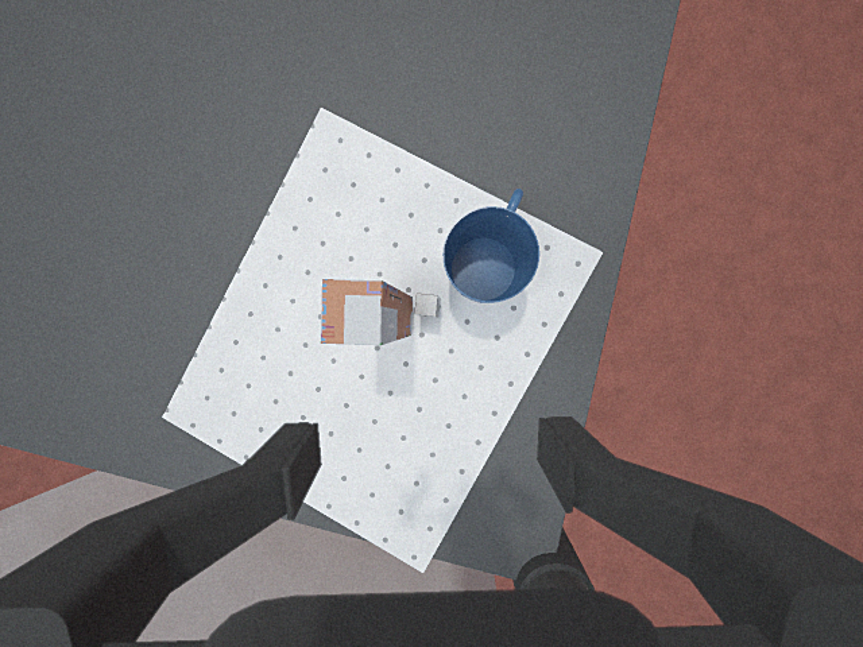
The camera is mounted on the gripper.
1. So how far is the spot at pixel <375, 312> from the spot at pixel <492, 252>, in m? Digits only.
0.21
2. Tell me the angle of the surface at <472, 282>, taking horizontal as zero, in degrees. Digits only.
0
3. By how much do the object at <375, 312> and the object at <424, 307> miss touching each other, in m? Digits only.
0.01
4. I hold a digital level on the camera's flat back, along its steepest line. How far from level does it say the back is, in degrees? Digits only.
4
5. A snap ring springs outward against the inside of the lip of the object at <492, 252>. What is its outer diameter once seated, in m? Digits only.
0.09
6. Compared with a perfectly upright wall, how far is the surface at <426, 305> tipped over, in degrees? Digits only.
90
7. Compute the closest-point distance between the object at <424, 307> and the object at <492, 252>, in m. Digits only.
0.02
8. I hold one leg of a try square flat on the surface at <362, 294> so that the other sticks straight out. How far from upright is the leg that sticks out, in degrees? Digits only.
0
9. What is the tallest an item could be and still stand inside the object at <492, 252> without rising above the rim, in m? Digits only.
0.09
